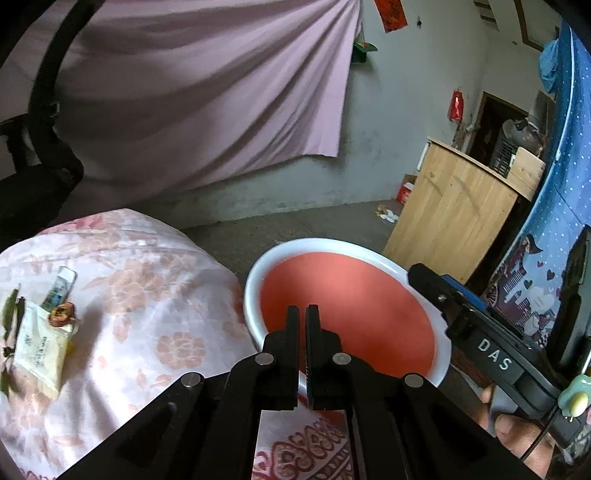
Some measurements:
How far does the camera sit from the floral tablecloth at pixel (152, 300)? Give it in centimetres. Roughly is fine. 16 centimetres
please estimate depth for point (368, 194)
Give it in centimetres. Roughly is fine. 192 centimetres
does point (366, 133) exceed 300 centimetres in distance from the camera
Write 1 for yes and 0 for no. 0
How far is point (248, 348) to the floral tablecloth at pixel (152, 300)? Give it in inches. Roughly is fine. 4 inches
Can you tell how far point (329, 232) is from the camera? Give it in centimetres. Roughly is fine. 139 centimetres
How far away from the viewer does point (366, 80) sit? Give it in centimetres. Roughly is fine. 119 centimetres
